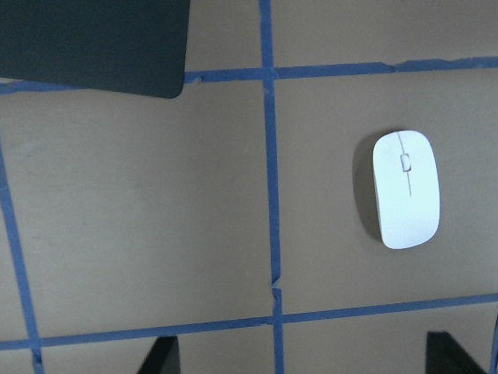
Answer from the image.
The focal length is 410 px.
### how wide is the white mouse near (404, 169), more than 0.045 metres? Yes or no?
yes

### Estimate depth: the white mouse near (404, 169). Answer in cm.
36.5

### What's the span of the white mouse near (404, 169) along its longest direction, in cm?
11.1

